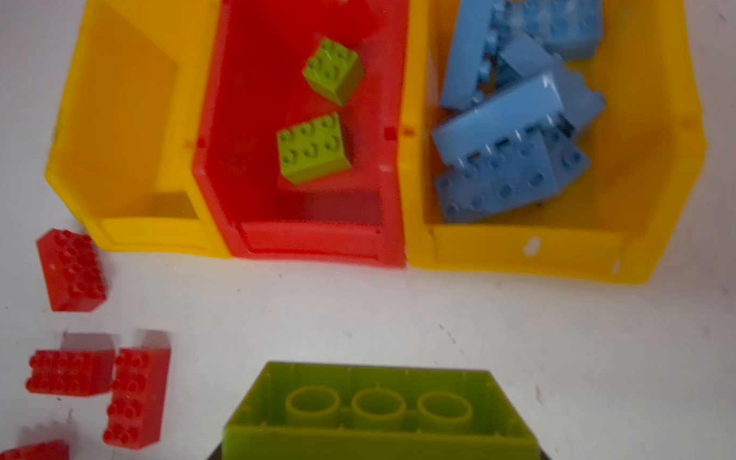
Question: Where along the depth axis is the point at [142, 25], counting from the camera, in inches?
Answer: 11.1 inches

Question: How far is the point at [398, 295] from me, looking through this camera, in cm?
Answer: 24.0 centimeters

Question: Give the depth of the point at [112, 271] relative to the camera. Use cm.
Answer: 31.4 centimeters

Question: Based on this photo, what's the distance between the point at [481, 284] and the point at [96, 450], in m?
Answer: 0.321 meters

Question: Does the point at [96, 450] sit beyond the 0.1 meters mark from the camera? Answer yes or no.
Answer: yes

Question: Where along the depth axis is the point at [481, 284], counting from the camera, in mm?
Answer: 227 millimeters

